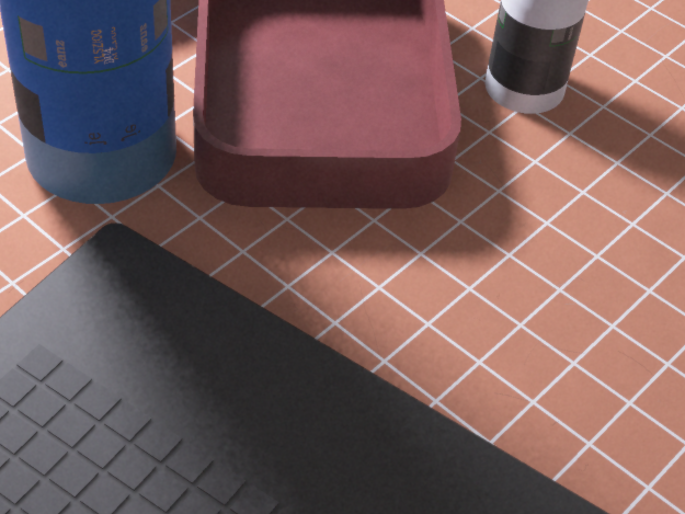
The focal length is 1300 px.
- distant one of the tray at (324, 91), the point at (585, 505): The tray at (324, 91).
- the point at (124, 78) distance from the tray at (324, 91): 0.166 metres.
- camera depth of the point at (124, 78): 0.664 metres.
